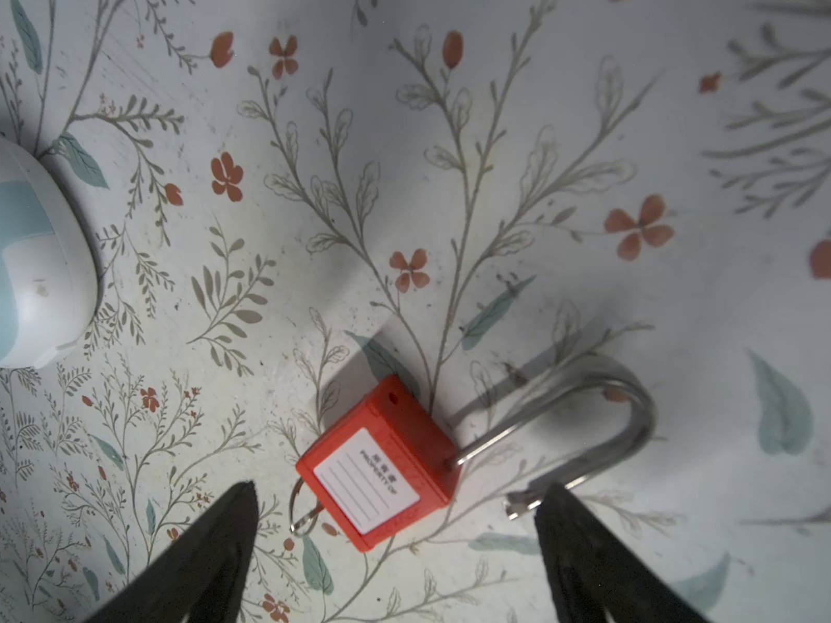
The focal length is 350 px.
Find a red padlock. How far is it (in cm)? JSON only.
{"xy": [380, 468], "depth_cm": 11.1}
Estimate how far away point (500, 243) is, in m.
0.10
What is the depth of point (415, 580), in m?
0.14
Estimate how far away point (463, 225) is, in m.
0.10
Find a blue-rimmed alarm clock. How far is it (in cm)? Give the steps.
Position in the image: (6, 262)
Endpoints: (7, 140), (7, 367)
Size in the image = 367 − 140 = 227 px
Real size ≈ 10.0 cm
Depth = focal length × real size / size in the image = 350 × 10.0 / 227 = 15.4 cm
